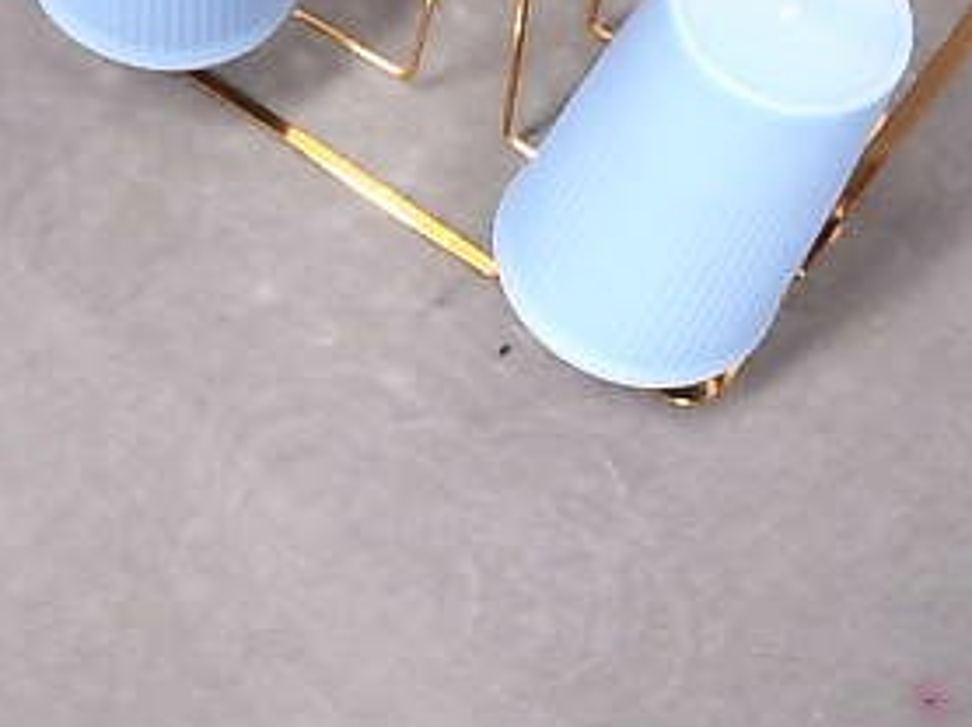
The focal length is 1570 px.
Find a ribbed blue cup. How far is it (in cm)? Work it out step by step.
Location: (662, 221)
Opposite edges: (586, 81), (830, 211)
Size in the image = sqrt((830 - 586)^2 + (211 - 81)^2) = 276 px
True size ≈ 6.4 cm
Depth = focal length * true size / size in the image = 1570 * 6.4 / 276 = 36.4 cm
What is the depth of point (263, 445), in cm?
46.4
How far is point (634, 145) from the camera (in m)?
0.36
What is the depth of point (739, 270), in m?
0.39
